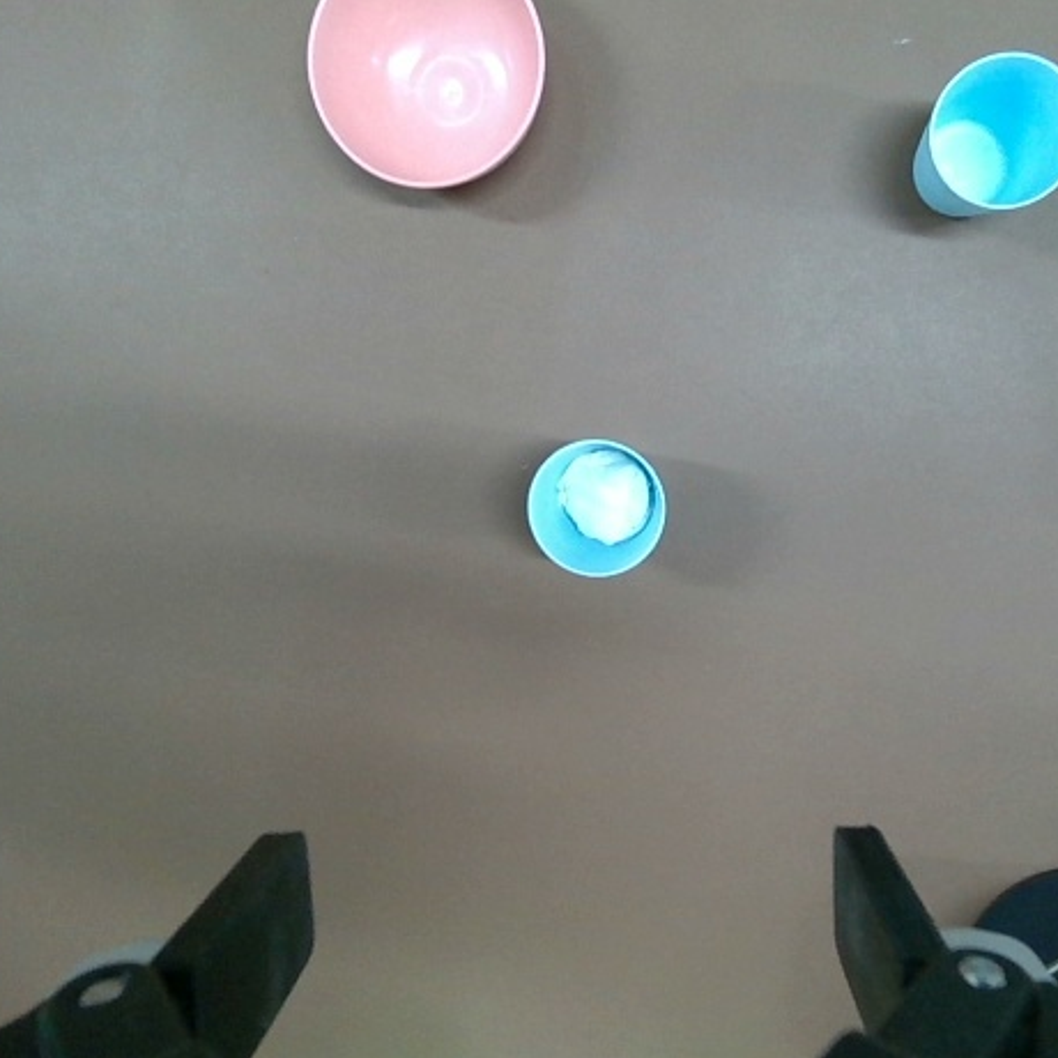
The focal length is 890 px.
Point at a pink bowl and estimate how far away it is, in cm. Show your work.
Pixel: (426, 58)
Edge pixels: (309, 74), (543, 74)
Size in pixels = 543 - 309 = 234 px
True size ~ 13.8 cm
Depth = focal length * true size / size in pixels = 890 * 13.8 / 234 = 52.5 cm
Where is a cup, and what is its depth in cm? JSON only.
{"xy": [1003, 134], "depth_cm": 51.7}
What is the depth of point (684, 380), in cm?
56.9
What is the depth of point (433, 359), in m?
0.58
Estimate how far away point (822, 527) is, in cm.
57.6
